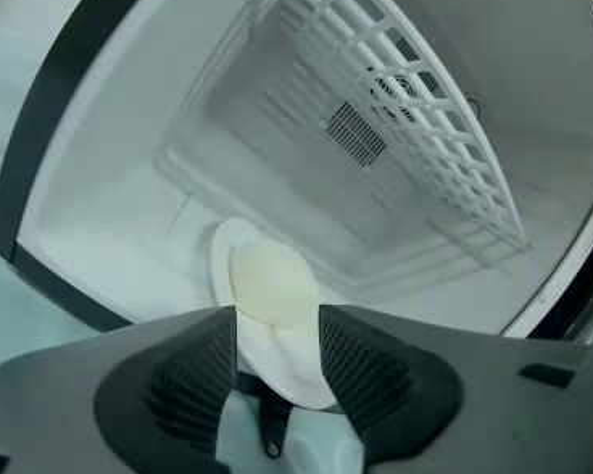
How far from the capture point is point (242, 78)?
224 millimetres

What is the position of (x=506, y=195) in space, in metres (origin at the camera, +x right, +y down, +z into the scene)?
(0.177, -0.026, 0.169)

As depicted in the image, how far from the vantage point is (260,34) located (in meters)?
0.195

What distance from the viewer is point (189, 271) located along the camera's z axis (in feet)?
0.523

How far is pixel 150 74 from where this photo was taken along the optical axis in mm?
83

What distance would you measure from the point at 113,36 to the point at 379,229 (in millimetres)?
378

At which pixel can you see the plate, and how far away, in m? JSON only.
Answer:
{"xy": [276, 308], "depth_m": 0.175}

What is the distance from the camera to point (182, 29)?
7.4 cm

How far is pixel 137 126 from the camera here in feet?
0.382

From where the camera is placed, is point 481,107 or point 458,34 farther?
point 481,107

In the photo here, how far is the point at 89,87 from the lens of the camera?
2.26 inches

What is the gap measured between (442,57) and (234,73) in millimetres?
287

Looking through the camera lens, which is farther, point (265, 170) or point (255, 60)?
point (265, 170)

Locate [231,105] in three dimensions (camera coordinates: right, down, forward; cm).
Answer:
(-7.4, -14.6, 24.0)

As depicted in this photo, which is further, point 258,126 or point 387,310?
point 387,310

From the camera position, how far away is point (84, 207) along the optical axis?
111 millimetres

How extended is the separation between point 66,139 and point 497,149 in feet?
1.533

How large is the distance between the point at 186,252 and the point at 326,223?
217mm
